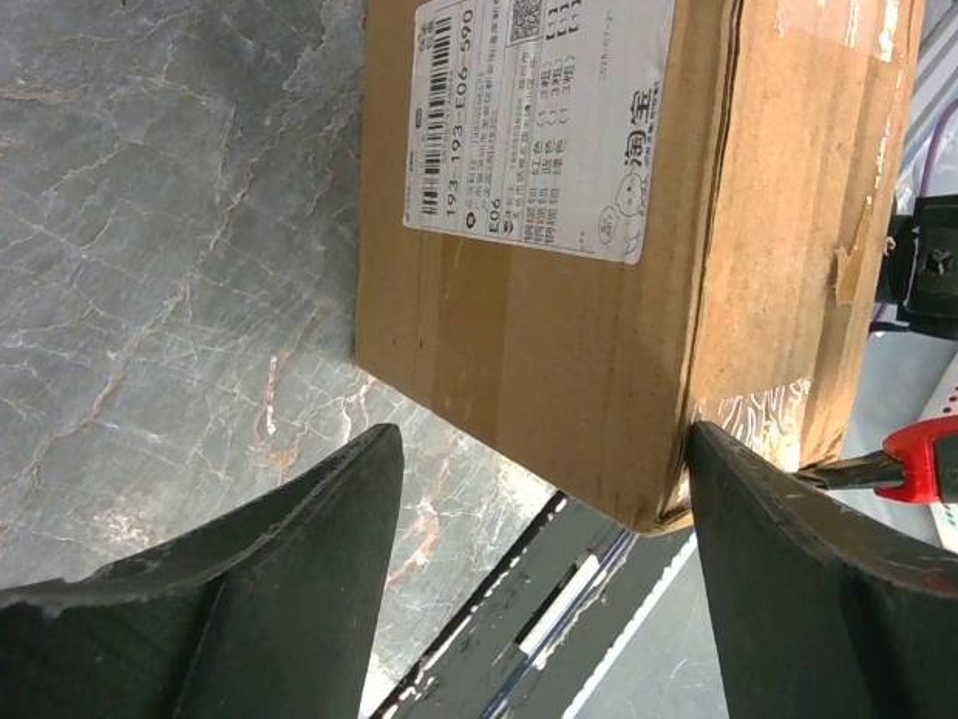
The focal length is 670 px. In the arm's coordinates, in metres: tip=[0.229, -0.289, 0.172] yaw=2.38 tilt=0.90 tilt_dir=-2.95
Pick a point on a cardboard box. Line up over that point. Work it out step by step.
Cardboard box: pixel (564, 348)
Where the gripper would land: (312, 334)
Offset right in the image ≈ 0.012 m
Offset up in the image ≈ 0.017 m, after correcting for the viewing angle (in raw pixels, the point is below the landing spot)
Image right, in the arm's axes = (cos(yaw), sin(yaw)) = (cos(2.38), sin(2.38)) = (-0.724, 0.690)
Image up, in the arm's axes = (-sin(yaw), cos(yaw)) = (-0.690, -0.724)
Move = offset right × image right + offset up × image up = 0.012 × (-0.724, 0.690) + 0.017 × (-0.690, -0.724) = (-0.020, -0.004) m
Goal = tip + move = (0.229, -0.289) + (-0.020, -0.004) = (0.209, -0.293) m
Distance to move = √((-0.020)² + (-0.004)²) = 0.02040 m
Lined up before the move (within 0.02 m)? 0.02040 ≥ 0.02, so no
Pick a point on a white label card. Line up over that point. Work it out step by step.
White label card: pixel (541, 47)
Where the gripper would land: (312, 334)
Offset right in the image ≈ 0.017 m
Offset up in the image ≈ 0.088 m
Image right, in the arm's axes = (cos(yaw), sin(yaw)) = (cos(2.38), sin(2.38)) = (-0.724, 0.690)
Image up, in the arm's axes = (-sin(yaw), cos(yaw)) = (-0.690, -0.724)
Move = offset right × image right + offset up × image up = 0.017 × (-0.724, 0.690) + 0.088 × (-0.690, -0.724) = (-0.073, -0.052) m
Goal = tip + move = (0.229, -0.289) + (-0.073, -0.052) = (0.156, -0.341) m
Distance to move = √((-0.073)² + (-0.052)²) = 0.090 m
Lined up before the move (within 0.02 m)? 0.090 ≥ 0.02, so no
